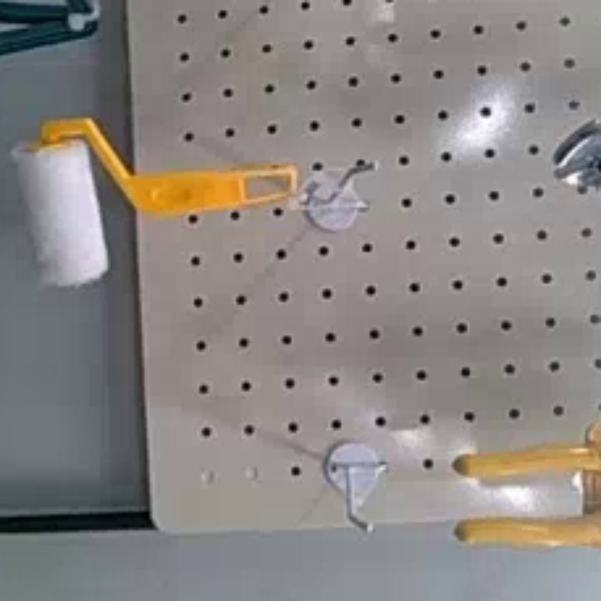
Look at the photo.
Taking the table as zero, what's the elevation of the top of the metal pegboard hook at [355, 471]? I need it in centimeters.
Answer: 8.9 centimeters
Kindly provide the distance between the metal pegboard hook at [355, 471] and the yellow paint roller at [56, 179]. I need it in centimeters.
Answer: 25.6 centimeters
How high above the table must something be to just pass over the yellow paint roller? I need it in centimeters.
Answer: 12.7 centimeters
